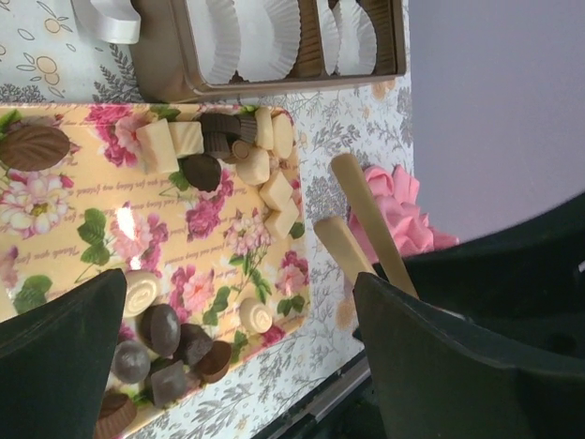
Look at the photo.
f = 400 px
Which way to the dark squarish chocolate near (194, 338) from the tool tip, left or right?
Looks like left.
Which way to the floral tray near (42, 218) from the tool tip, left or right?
Looks like left.
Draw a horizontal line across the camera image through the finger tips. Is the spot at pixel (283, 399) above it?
No.
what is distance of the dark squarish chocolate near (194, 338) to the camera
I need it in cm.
The dark squarish chocolate near (194, 338) sits about 30.0 cm away.
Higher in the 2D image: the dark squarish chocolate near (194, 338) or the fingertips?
The fingertips are higher in the 2D image.
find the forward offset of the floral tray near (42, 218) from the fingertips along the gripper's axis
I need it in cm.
7.3 cm forward.
